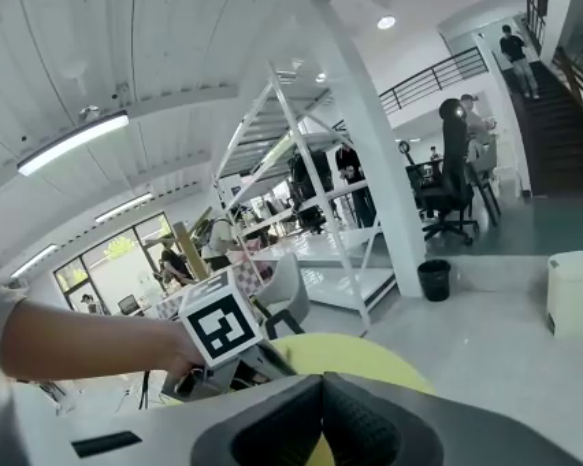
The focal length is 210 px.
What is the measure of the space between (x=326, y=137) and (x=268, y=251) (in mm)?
1716

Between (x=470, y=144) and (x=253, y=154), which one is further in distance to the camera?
(x=253, y=154)

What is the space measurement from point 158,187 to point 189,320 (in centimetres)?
540.8

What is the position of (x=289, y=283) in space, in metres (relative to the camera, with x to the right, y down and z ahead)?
(-0.015, 0.274, 1.121)

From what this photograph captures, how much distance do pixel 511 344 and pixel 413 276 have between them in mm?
858

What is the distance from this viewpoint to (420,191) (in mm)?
1482

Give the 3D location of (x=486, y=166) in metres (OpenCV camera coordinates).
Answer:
(1.676, -0.679, 1.357)

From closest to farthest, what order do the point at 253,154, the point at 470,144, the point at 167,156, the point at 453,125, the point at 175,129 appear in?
the point at 453,125 < the point at 470,144 < the point at 253,154 < the point at 175,129 < the point at 167,156

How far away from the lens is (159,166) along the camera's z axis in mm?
3657

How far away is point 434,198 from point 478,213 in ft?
3.33

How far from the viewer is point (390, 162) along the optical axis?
135.6 centimetres

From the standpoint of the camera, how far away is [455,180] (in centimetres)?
129.2

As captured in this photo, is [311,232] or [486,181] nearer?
[486,181]

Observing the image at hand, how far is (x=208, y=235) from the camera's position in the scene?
116.89 inches

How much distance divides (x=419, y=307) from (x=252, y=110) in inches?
78.54

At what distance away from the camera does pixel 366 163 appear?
4.778 ft

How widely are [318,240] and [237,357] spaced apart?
2067 mm

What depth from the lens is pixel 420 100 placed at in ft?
16.12

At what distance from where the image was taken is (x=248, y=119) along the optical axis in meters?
1.67

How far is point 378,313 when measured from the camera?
4.899 feet

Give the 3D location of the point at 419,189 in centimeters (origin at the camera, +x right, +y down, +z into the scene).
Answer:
(100.6, -38.1, 147.8)

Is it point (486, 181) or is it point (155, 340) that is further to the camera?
point (486, 181)

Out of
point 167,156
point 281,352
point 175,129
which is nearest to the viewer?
point 281,352
